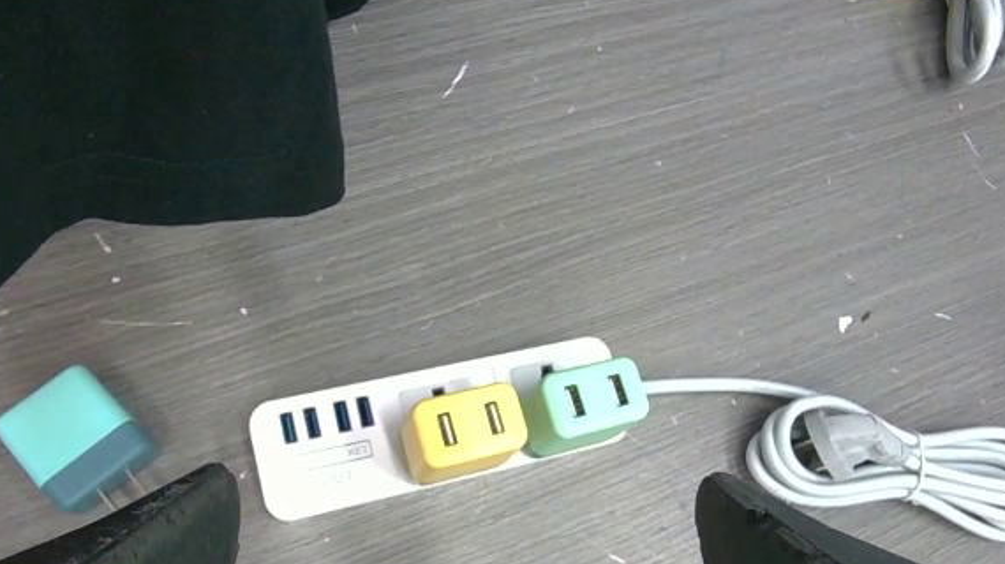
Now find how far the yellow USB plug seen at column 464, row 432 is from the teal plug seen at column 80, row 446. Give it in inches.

about 5.8 inches

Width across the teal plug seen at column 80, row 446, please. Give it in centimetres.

about 4.7 centimetres

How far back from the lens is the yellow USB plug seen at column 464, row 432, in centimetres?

about 27.2 centimetres

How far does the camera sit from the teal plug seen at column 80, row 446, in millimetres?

about 290 millimetres

